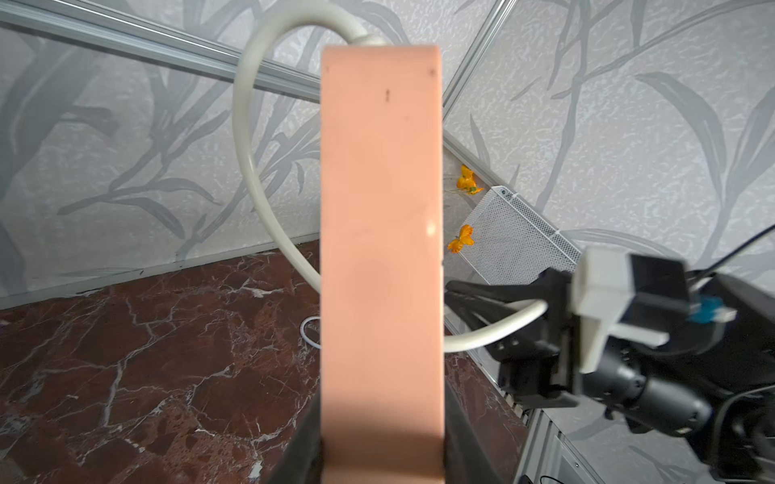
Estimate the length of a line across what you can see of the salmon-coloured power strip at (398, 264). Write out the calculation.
Real size ≈ 3.0 cm
Edge pixels: (321, 265), (440, 264)
Apparent size = √((440 - 321)² + (265 - 264)²) = 119 px
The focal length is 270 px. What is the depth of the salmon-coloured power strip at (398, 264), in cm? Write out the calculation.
Depth = focal length · real size / apparent size = 270 · 3.0 / 119 = 6.8 cm
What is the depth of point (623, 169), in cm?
58.5
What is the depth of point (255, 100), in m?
0.46
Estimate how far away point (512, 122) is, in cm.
70.7
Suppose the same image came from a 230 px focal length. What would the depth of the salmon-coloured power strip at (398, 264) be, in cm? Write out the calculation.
Depth = focal length · real size / apparent size = 230 · 3.0 / 119 = 5.8 cm
